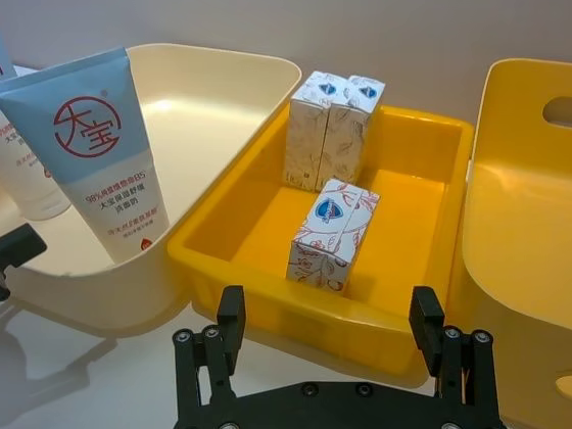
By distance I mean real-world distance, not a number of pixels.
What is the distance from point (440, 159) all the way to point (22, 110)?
342 millimetres

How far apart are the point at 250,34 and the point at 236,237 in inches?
10.29

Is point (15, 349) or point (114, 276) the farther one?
point (15, 349)

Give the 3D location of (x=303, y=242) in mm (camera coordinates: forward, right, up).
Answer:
(219, 10, -15)

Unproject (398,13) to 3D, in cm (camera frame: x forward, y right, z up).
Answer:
(38.5, 11.0, 19.5)

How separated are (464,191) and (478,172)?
0.142 meters

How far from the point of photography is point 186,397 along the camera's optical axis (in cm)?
12.8

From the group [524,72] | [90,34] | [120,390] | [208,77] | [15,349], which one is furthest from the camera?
[90,34]

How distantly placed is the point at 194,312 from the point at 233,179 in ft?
0.355

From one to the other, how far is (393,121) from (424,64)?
7.3cm

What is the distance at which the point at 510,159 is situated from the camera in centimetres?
41.4

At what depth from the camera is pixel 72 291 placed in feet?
0.854

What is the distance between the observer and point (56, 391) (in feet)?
0.903

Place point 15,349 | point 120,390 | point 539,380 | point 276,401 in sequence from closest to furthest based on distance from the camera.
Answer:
point 276,401 < point 539,380 < point 120,390 < point 15,349

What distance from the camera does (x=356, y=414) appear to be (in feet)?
0.361

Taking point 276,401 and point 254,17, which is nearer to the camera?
point 276,401

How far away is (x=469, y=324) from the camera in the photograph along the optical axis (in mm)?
196

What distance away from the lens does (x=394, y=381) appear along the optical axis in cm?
26.4

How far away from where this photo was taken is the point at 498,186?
40.6 centimetres

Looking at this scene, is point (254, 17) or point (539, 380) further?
point (254, 17)

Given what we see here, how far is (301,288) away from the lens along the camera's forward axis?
0.782ft

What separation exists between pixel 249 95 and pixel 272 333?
32.1 cm

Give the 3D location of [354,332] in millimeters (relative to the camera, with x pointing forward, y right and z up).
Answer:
(242, 42, -72)
